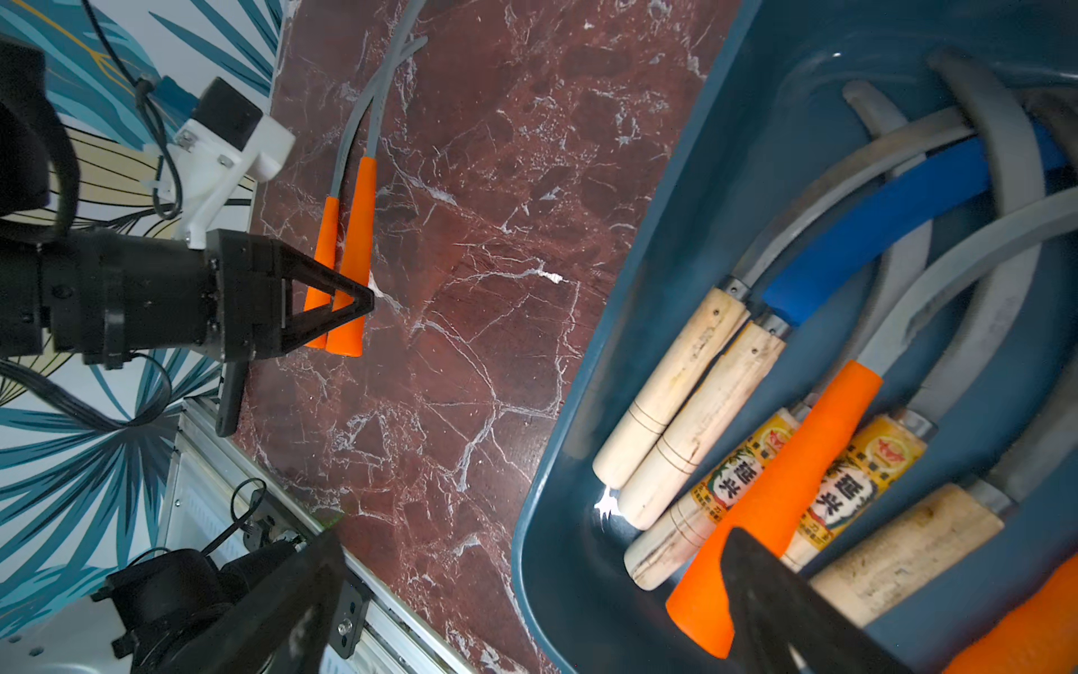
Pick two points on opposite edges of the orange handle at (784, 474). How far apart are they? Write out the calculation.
True span ≈ 14.3 cm
Opposite edges: (691, 638), (849, 362)
Span in pixels = √((849 − 691)² + (638 − 362)²) = 318 px
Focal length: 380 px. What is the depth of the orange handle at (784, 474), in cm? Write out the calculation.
Depth = focal length × true span / span in pixels = 380 × 14.3 / 318 = 17.1 cm
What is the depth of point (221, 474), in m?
0.49
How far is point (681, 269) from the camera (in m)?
0.22
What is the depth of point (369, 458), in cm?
36.9
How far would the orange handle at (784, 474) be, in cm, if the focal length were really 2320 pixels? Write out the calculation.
Depth = focal length × true span / span in pixels = 2320 × 14.3 / 318 = 104.3 cm
